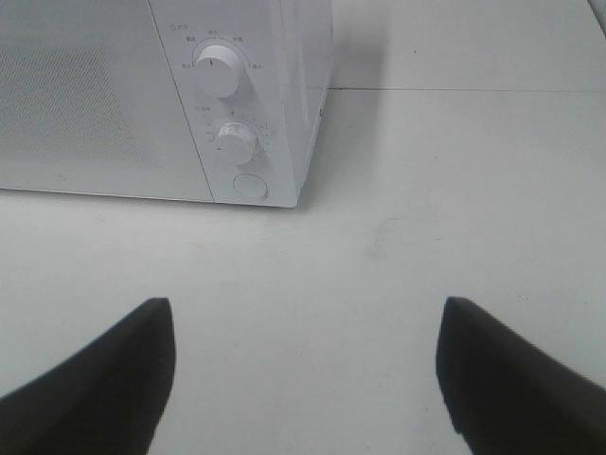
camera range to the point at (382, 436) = 0.353 metres.
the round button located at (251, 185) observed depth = 0.485 metres.
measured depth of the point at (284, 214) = 0.516 metres.
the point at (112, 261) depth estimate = 0.494 metres.
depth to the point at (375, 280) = 0.447 metres.
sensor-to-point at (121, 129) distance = 0.459 metres.
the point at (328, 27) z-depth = 0.606 metres.
